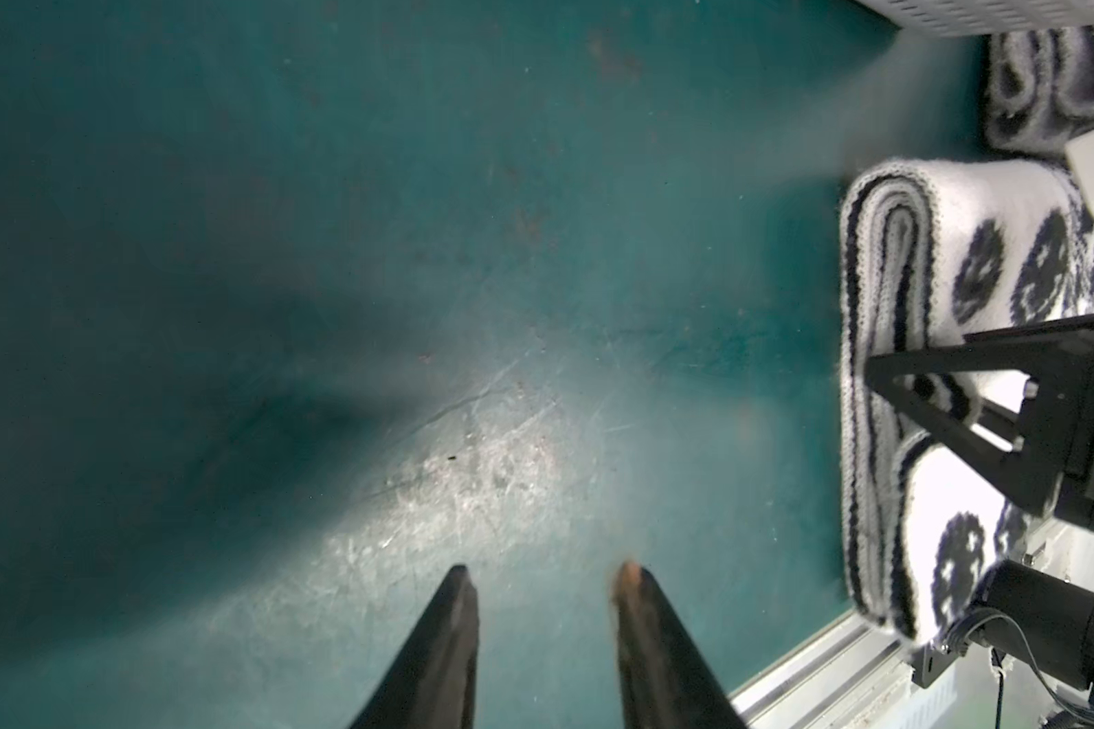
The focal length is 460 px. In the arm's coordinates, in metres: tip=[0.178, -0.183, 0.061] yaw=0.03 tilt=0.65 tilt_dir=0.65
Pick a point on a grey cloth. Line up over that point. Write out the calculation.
Grey cloth: at (1068, 78)
Spot straight below the gripper: (462, 499)
Offset right in the picture ~ 0.372 m
Offset up in the picture ~ 0.174 m
Picture right, in the arm's axes = (cos(yaw), sin(yaw)) = (cos(0.03), sin(0.03)) = (1.000, 0.030)
Picture up, in the arm's axes = (-sin(yaw), cos(yaw)) = (-0.030, 1.000)
Move = offset right * picture right + offset up * picture up = 0.372 * (1.000, 0.030) + 0.174 * (-0.030, 1.000) = (0.367, 0.185) m
Goal = tip + move = (0.178, -0.183) + (0.367, 0.185) = (0.545, 0.002) m
Distance to move = sqrt(0.367**2 + 0.185**2) = 0.411 m
Lined up already (within 0.02 m)? 0.411 >= 0.02, so no
